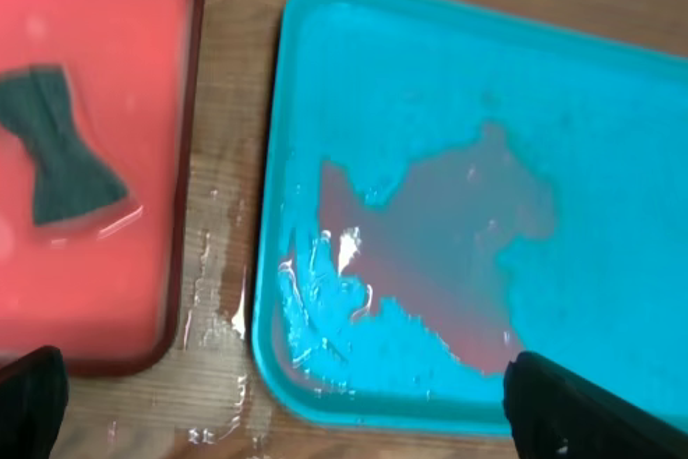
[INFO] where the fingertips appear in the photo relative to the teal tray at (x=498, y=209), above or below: below
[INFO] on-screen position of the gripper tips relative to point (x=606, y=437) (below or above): above
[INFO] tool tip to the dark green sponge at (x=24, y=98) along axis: 6.7 inches
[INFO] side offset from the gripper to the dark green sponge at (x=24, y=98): 5.5 inches left
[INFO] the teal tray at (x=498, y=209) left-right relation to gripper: right
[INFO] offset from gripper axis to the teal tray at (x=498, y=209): 5.9 inches right / 2.6 inches down
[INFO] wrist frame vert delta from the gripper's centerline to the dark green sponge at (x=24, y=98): 0.8 inches up
